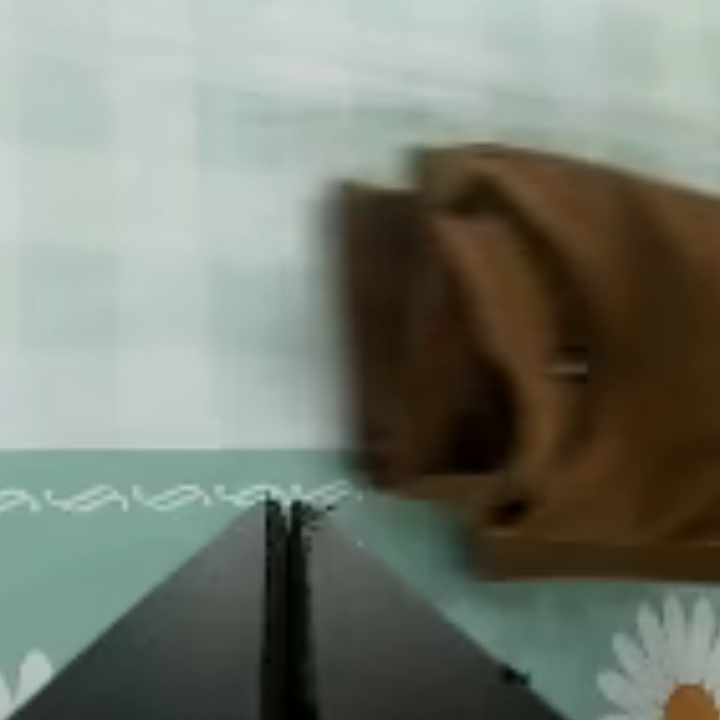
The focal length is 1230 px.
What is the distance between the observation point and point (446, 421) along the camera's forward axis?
517 mm

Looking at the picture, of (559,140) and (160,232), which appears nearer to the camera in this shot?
(160,232)

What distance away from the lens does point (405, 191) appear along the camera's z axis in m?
0.550

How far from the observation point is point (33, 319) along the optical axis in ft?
1.470

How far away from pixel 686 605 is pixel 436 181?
0.772 ft

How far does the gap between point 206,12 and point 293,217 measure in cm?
9.4

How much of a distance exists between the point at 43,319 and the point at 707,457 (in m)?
0.278

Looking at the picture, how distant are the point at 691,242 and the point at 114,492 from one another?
254 millimetres

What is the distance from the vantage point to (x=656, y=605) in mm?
580

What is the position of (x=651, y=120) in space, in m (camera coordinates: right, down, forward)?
(0.151, -0.125, 0.643)

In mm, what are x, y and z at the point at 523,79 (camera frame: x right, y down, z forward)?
(79, -137, 602)

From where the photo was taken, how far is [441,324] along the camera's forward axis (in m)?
0.516

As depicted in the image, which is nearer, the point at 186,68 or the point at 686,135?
the point at 186,68

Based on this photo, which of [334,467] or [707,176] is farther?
[707,176]

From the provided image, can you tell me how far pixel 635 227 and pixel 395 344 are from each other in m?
0.113

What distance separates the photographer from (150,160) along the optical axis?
0.487 metres

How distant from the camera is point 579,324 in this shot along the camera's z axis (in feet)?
1.757

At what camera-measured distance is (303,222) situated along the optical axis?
519 millimetres

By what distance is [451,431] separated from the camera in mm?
518

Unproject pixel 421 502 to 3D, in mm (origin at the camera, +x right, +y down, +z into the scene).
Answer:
(26, 61, 522)

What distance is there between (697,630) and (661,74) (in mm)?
287
